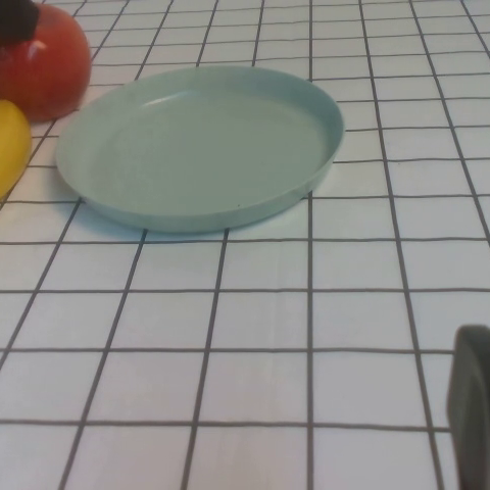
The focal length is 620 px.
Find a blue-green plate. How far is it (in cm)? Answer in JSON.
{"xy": [196, 143], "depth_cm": 42.5}
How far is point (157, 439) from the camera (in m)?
0.255
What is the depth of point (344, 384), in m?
0.270
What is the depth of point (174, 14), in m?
0.615
